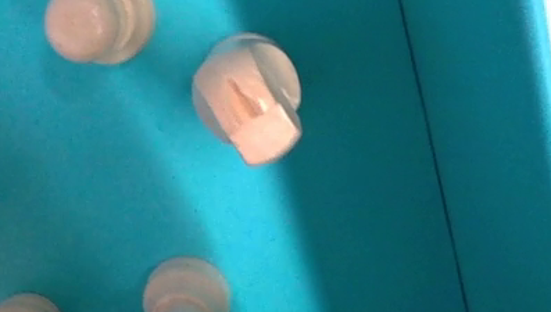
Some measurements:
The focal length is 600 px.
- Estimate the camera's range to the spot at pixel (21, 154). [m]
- 0.114 m
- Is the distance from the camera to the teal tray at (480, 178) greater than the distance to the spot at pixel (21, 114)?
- no
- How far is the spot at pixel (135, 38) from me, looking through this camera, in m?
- 0.101 m
